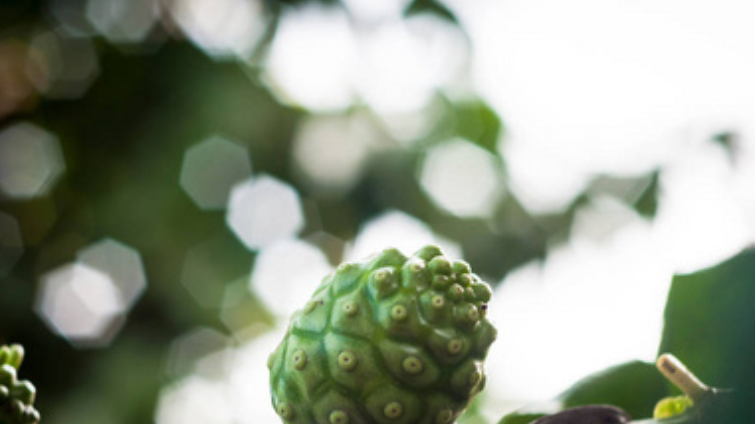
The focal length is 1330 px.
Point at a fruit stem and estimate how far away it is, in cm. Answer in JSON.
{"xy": [682, 377], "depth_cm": 28.5}
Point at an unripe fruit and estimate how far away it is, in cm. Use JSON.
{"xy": [383, 361], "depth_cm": 27.4}
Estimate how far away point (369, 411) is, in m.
0.27
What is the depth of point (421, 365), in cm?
27.2
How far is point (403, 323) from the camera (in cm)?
27.4
